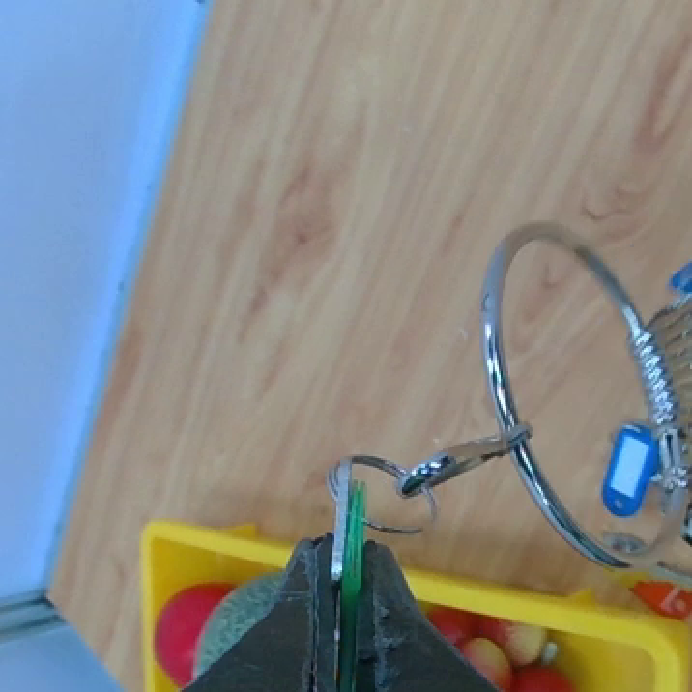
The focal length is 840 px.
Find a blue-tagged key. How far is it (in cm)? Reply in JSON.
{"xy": [633, 462], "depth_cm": 40.9}
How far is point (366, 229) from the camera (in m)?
0.510
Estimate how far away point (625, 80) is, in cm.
40.1
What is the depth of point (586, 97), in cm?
41.4
